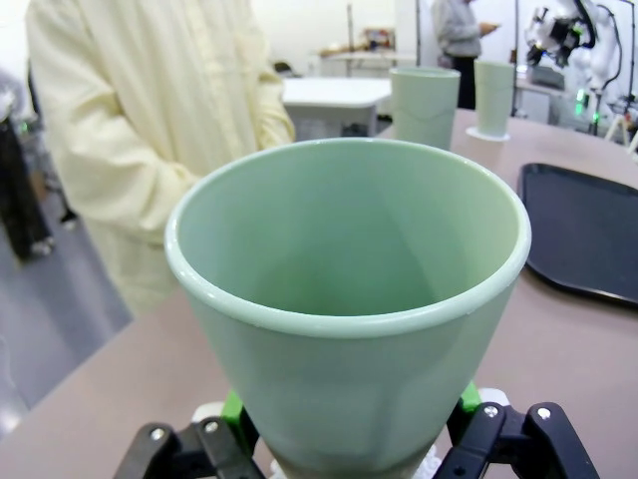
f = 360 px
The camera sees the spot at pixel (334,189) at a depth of 12.2 centimeters.
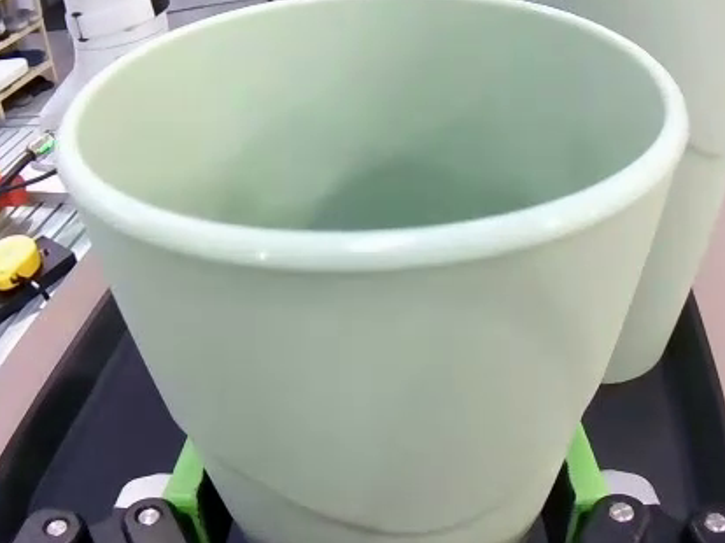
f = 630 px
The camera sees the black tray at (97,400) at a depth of 24.7 centimeters.
